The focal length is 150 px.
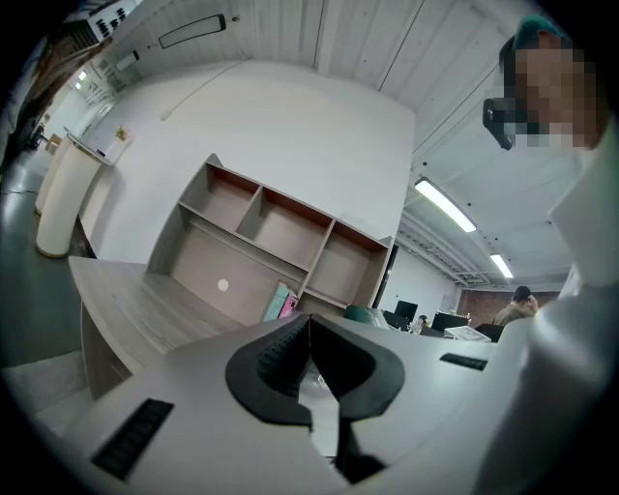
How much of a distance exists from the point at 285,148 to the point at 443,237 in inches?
134.34

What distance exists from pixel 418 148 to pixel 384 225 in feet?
5.321

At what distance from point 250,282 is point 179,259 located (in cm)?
37.8

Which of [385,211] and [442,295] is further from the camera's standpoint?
[442,295]

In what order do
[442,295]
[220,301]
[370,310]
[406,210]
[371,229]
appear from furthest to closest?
[442,295] > [406,210] > [371,229] > [220,301] > [370,310]

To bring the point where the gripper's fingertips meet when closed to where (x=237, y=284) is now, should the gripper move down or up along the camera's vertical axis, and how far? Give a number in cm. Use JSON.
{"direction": "down", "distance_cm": 11.2}

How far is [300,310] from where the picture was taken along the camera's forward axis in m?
0.596

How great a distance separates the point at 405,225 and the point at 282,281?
340.9 centimetres

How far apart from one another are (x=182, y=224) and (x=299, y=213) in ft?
1.808

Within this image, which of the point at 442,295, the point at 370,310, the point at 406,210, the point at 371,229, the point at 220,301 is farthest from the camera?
the point at 442,295

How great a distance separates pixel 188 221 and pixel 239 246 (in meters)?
0.297

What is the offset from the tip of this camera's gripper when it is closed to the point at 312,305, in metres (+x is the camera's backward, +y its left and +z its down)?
(-0.495, -0.008, 0.205)

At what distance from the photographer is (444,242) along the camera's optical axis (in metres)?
2.430

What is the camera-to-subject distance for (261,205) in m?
0.601

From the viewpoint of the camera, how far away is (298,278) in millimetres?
600

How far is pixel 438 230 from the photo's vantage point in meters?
2.420

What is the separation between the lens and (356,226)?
677 mm

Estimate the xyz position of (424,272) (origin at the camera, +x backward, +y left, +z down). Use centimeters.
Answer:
(-351.6, -327.9, 73.8)

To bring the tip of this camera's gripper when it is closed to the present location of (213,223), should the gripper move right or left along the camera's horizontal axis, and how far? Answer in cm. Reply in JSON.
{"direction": "left", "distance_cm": 38.1}

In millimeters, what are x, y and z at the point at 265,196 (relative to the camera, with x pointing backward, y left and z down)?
(-593, 186, -213)

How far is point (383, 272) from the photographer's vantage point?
1.713 feet

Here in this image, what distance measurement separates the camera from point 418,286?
3430mm

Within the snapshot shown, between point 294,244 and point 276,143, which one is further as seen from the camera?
point 276,143

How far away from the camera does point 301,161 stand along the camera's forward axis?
0.705 meters

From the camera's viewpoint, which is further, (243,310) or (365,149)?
(365,149)

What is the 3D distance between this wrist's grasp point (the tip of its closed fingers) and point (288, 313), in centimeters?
34.9

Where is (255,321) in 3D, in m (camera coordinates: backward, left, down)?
(-0.566, 0.228, 0.323)
